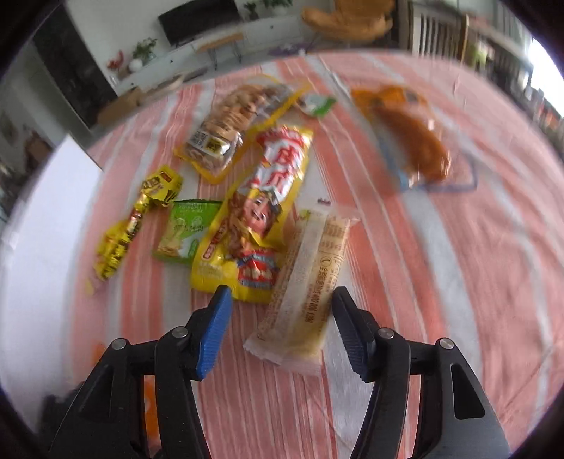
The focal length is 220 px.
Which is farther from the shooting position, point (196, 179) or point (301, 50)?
point (301, 50)

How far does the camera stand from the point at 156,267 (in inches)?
6.35

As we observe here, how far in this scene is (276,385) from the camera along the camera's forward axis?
4.22 inches

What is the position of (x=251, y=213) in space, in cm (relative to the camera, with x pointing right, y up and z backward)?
(-1.8, 1.3, -13.8)

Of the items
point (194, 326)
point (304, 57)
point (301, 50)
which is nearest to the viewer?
point (194, 326)

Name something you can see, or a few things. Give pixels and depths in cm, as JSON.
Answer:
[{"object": "twisted yellow packet", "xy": [137, 219], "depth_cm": 17.8}, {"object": "long pale bar packet", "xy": [303, 293], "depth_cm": 11.4}, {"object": "orange snack bag", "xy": [412, 137], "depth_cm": 15.1}, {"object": "green packet", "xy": [183, 229], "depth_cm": 15.9}, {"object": "biscuit bag", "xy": [233, 120], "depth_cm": 18.9}]

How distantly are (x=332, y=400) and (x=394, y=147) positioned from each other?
7.70 inches

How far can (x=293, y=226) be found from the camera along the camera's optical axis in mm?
152

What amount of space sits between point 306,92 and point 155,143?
21.7 cm

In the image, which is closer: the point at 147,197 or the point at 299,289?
the point at 299,289

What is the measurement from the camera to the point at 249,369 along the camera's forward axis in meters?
0.114

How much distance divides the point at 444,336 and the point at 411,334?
25 mm

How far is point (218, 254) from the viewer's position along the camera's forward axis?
0.138 metres

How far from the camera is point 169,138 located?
24.9cm

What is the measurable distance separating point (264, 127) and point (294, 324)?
17.3 centimetres

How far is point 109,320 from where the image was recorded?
0.483 feet

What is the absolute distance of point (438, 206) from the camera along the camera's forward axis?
0.135 meters

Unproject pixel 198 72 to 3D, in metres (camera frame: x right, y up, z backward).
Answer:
(-0.874, 1.751, -1.771)
